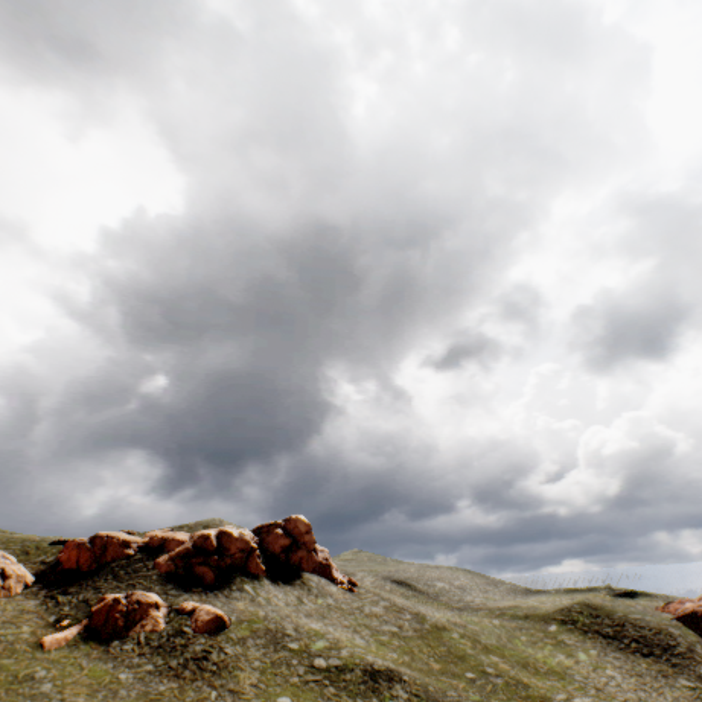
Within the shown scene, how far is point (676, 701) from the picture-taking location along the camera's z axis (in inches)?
1648

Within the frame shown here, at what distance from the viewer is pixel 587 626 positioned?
5652cm

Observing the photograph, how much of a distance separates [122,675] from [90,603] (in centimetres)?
1314

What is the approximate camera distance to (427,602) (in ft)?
239

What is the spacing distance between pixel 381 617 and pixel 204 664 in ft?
72.7

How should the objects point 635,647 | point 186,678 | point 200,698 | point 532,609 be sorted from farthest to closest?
1. point 532,609
2. point 635,647
3. point 186,678
4. point 200,698

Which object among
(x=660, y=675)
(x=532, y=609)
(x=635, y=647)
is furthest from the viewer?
(x=532, y=609)

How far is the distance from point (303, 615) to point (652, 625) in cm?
4327

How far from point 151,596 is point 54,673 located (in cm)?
995

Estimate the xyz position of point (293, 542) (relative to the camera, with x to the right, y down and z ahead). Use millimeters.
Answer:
(-7188, 25826, 63817)

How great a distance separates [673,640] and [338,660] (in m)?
40.7

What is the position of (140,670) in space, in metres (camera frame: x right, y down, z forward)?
(-16.20, 25.45, 38.65)

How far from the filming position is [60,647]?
41.2 metres

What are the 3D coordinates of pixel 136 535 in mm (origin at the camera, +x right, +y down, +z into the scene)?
(-25860, 23204, 61520)

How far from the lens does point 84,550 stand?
5635 cm

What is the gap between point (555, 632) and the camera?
56395mm

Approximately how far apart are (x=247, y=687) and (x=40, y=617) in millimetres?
21877

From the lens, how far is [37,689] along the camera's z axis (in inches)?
1382

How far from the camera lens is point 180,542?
5639cm

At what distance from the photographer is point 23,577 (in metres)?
51.6

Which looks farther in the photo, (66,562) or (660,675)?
(66,562)

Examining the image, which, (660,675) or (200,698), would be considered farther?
(660,675)

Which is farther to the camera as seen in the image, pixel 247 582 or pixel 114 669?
pixel 247 582
